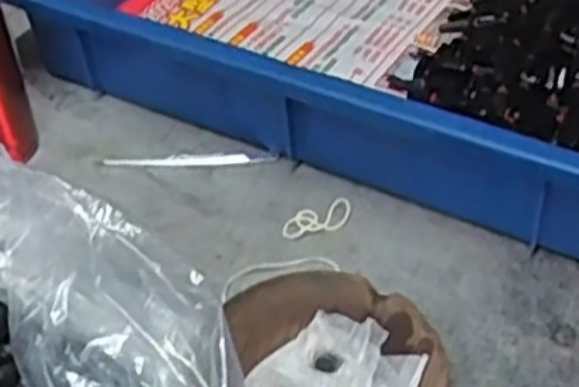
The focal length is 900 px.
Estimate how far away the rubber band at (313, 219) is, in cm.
49.4
